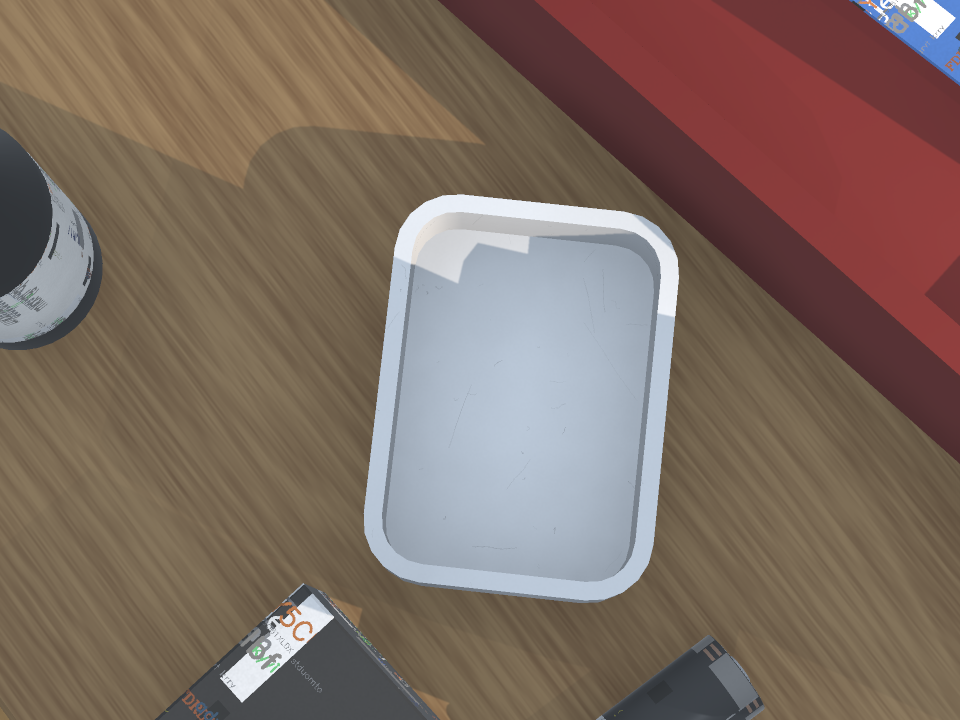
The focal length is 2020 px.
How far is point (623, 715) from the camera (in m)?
0.56
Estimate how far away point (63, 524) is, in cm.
59.3
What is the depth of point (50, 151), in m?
0.61
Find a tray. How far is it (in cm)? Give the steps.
Position in the image: (522, 399)
Edges: (501, 594), (543, 203)
Apparent size = sqrt((543 - 501)**2 + (594 - 203)**2) = 393 px
Real size ~ 11.2 cm
Distance from the camera = focal length * real size / apparent size = 2020 * 11.2 / 393 = 57.6 cm
